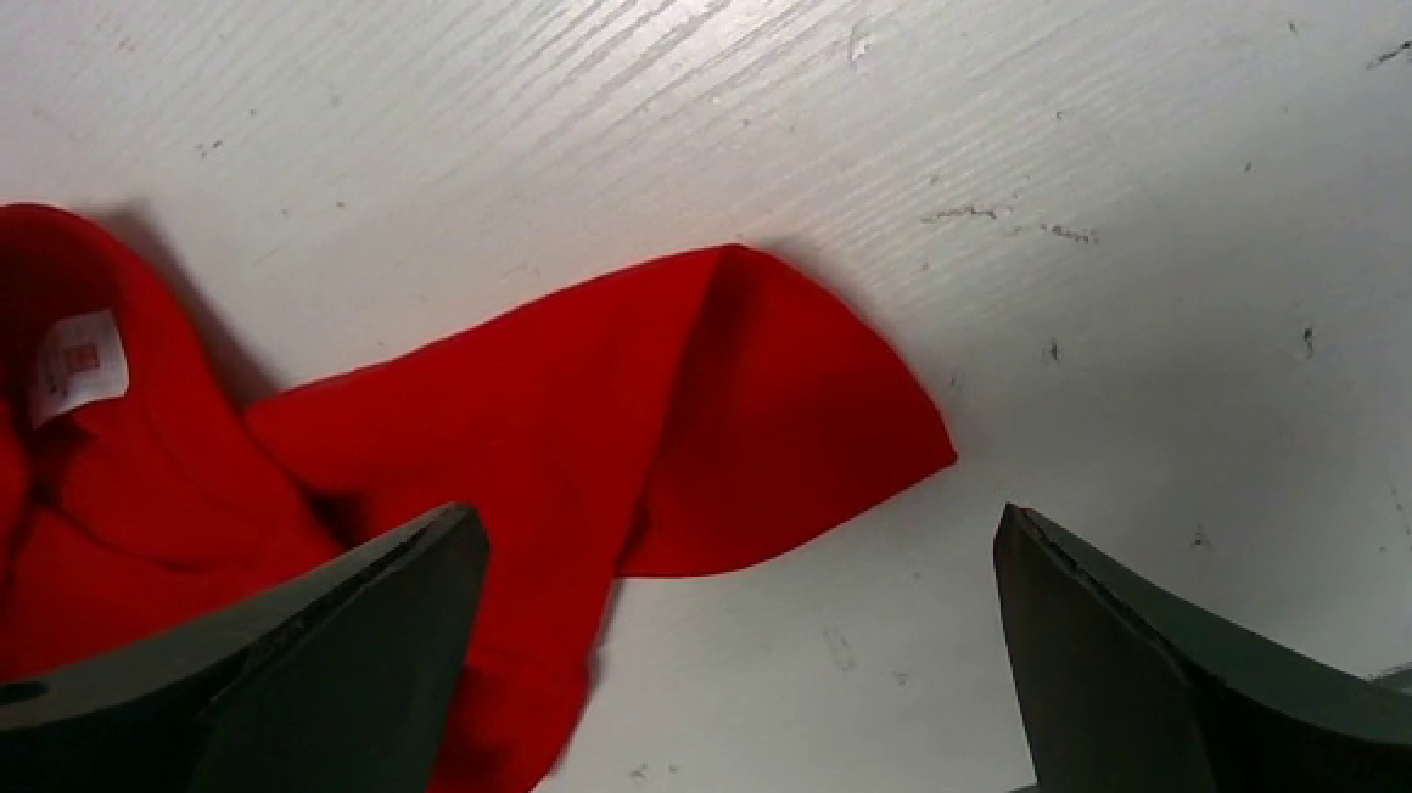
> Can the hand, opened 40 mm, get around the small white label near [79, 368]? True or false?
true
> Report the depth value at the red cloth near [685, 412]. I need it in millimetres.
I'd say 221 mm.
